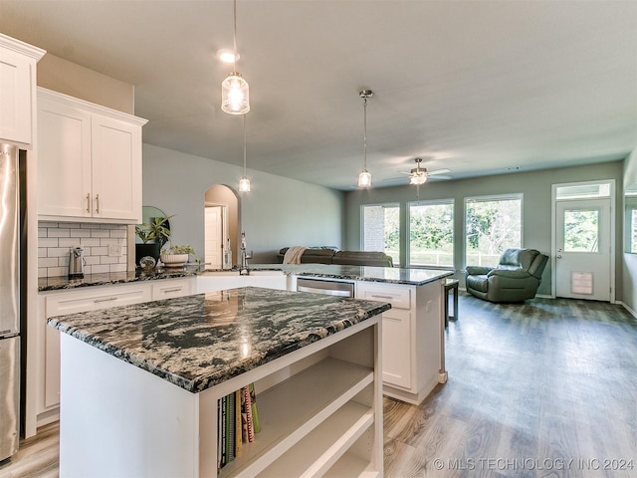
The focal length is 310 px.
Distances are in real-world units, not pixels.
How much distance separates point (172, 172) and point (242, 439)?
15.5 ft

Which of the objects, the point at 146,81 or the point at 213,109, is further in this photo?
the point at 213,109

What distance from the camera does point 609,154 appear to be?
512cm

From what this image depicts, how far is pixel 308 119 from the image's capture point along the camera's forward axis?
3623 millimetres

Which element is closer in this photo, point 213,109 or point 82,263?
point 82,263

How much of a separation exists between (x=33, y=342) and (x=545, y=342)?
4.60 meters

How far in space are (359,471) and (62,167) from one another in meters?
2.72

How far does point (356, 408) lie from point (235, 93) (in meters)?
1.60

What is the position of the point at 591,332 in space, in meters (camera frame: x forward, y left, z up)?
(3.89, -3.40, -1.16)

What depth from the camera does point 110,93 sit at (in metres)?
2.72

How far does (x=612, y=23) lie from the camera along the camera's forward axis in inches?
78.4

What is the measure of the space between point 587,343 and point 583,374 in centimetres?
110

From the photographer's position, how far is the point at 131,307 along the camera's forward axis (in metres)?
1.34

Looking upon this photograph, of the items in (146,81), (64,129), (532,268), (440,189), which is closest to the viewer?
(64,129)

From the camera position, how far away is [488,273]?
6.16 metres

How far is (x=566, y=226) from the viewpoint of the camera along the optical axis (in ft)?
20.0

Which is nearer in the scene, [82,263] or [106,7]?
[106,7]

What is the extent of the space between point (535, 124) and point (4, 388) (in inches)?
207

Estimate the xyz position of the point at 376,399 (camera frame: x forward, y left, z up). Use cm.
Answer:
(136, -25, -70)

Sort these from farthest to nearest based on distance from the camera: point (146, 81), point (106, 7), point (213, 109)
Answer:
point (213, 109)
point (146, 81)
point (106, 7)

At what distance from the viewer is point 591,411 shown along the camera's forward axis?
6.95ft

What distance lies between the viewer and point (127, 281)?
2.30m

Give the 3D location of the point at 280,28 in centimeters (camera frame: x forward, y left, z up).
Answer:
(205, 25, 138)
